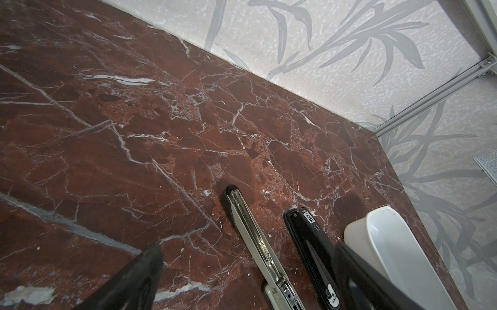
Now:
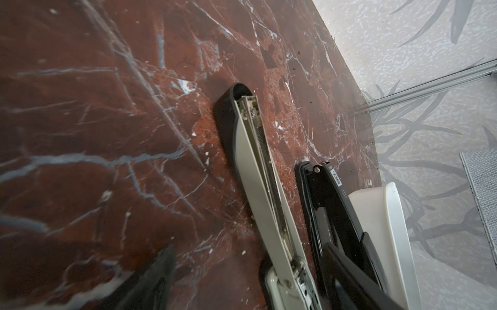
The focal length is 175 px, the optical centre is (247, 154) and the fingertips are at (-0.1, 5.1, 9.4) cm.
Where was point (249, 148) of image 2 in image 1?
[238, 216]
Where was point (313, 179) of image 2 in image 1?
[295, 221]
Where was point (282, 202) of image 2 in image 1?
[264, 243]
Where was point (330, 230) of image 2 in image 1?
[315, 255]
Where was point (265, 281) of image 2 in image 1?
[265, 292]
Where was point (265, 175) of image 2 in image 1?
[249, 230]
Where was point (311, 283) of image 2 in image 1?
[292, 290]
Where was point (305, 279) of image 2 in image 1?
[288, 287]
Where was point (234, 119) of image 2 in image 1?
[229, 204]
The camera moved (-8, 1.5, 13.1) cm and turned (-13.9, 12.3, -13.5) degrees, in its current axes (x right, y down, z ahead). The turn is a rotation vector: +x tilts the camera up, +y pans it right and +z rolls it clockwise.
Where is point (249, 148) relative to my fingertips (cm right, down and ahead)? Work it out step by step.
Same point in image 1: (238, 216)
Lens distortion: small
Without the rotation = (238, 216) rotated by (13.9, -12.3, 13.5) degrees = (192, 165)
Disparity in x = 192 - 249 = -57 px
Pixels from centre = 192 - 247 = -55 px
Depth = (focal length × move right - pixels from centre × move ahead) / disparity = (175 × (-8) - (-55) × 13.1) / (-57) = (-1400 - (-720.5)) / (-57) = -679.5 / (-57) = 11.9 cm
Right of the camera = (x - centre x) × depth / focal length = (249 - 247) × 11.9 / 175 = 0.1 cm
Down from the camera = (y - centre y) × depth / focal length = (148 - 154) × 11.9 / 175 = -0.4 cm
Offset = (right, down, depth) - fingertips = (0.1, -0.4, 11.9) - (-0.1, 5.1, 9.4) = (0.2, -5.5, 2.5) cm
Between the fingers? no
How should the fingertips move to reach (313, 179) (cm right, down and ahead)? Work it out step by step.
Same point in image 1: (295, 221)
Lens distortion: small
Without the rotation = (295, 221) rotated by (13.9, -12.3, 13.5) degrees = (244, 179)
Disparity in x = 244 - 313 = -69 px
Pixels from centre = 244 - 247 = -3 px
Depth = (focal length × move right - pixels from centre × move ahead) / disparity = (175 × (-8) - (-3) × 13.1) / (-69) = (-1400 - (-39.3)) / (-69) = -1360.7 / (-69) = 19.7 cm
Right of the camera ≈ 7.4 cm
Down from the camera ≈ 2.6 cm
Offset = (right, down, depth) - fingertips = (7.4, 2.6, 19.7) - (-0.1, 5.1, 9.4) = (7.5, -2.5, 10.3) cm
Between the fingers? no
